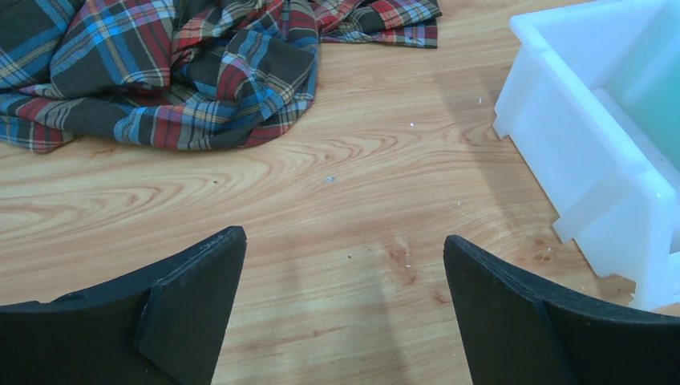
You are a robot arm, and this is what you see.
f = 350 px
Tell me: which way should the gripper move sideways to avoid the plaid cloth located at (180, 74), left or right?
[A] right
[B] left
[A]
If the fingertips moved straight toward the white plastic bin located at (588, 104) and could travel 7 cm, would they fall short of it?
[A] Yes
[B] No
[A]
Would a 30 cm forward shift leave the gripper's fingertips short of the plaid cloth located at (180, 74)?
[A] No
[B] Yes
[A]
